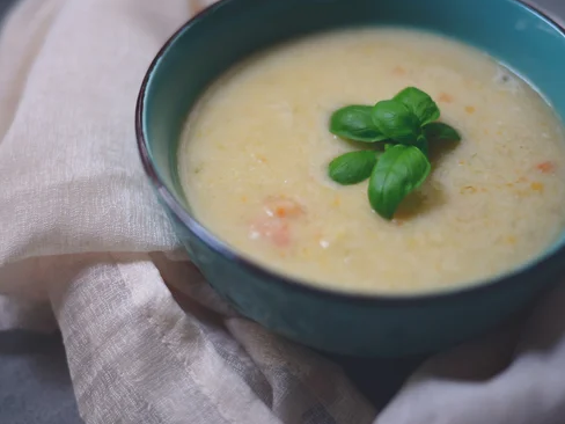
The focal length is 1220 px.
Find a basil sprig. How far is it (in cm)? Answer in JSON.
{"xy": [397, 143], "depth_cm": 41.2}
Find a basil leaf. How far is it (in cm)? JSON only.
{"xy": [396, 177], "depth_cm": 39.2}
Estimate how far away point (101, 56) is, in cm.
47.8
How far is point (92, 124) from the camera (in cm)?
45.1
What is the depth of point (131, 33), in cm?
48.9
